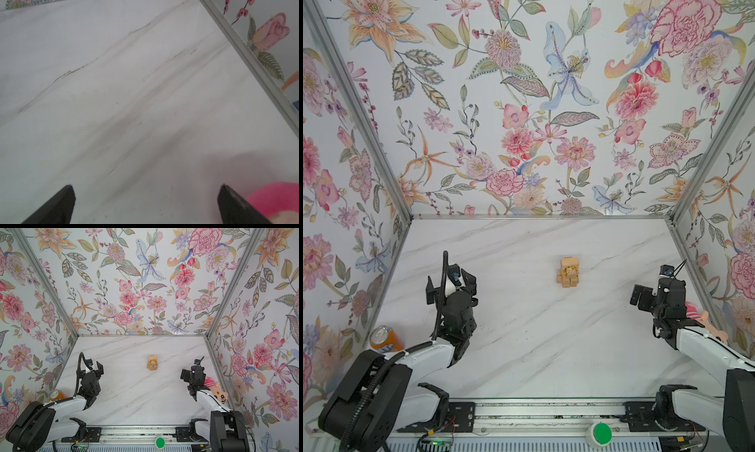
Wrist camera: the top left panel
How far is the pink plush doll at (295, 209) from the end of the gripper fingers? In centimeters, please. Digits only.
10.4
